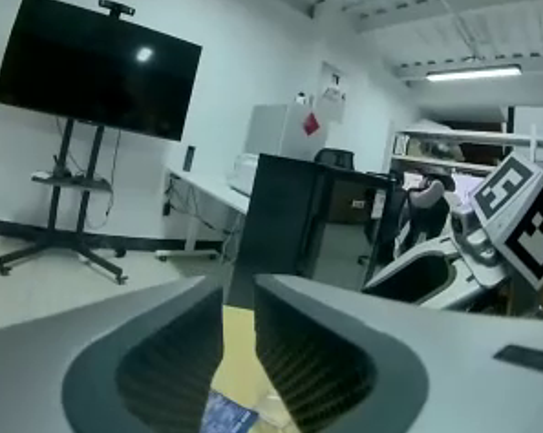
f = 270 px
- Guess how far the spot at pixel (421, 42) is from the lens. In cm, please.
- About 440.9 cm
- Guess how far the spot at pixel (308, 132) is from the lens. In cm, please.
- About 335.6 cm
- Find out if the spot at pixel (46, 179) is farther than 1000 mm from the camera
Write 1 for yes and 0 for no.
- 1
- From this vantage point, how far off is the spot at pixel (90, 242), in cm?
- About 294.7 cm
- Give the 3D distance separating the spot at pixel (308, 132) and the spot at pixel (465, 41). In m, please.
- About 3.641 m
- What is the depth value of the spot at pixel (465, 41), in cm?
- About 374.8 cm
